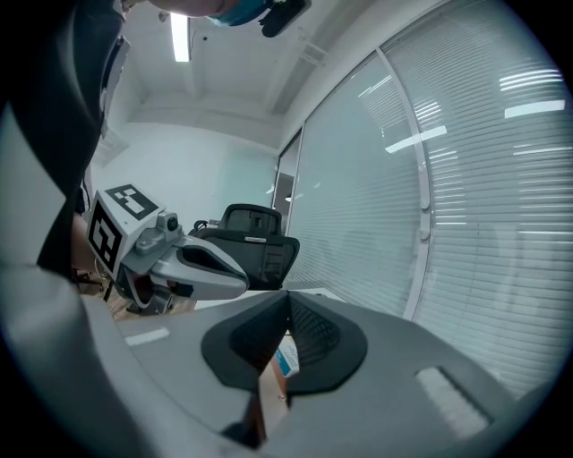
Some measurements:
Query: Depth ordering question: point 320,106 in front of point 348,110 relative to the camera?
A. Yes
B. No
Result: B.
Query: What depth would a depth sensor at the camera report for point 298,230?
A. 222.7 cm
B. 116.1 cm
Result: B.
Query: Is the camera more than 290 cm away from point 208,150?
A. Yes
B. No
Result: B.
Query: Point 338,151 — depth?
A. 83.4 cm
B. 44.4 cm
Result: A.
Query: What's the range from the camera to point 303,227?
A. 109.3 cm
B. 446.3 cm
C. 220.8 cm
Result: A.
